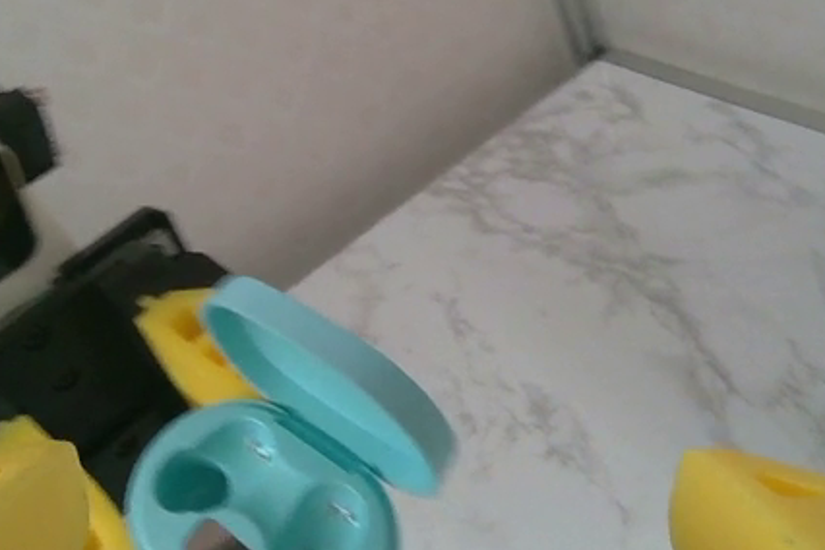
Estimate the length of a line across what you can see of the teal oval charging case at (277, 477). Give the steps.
True span ≈ 5.4 cm
Edge pixels: (165, 428), (397, 531)
Apparent span = √((397 − 165)² + (531 − 428)²) = 254 px
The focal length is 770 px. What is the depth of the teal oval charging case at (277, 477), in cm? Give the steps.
Depth = focal length × true span / apparent span = 770 × 5.4 / 254 = 16.4 cm
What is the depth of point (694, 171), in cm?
67.0
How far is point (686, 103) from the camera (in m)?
0.74
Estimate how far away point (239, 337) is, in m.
0.16
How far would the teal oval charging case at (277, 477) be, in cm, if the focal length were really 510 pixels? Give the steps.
Depth = focal length × true span / apparent span = 510 × 5.4 / 254 = 10.8 cm
